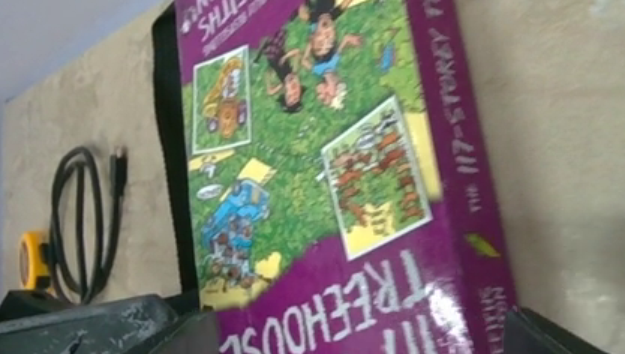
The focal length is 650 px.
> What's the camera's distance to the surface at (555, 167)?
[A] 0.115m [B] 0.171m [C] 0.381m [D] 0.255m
B
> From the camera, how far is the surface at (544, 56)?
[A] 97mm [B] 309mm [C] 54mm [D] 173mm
D
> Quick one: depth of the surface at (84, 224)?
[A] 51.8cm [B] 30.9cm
A
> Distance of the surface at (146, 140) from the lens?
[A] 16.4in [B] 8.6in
A
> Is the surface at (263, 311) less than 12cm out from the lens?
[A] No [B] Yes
A
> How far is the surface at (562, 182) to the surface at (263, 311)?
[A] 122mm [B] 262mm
A
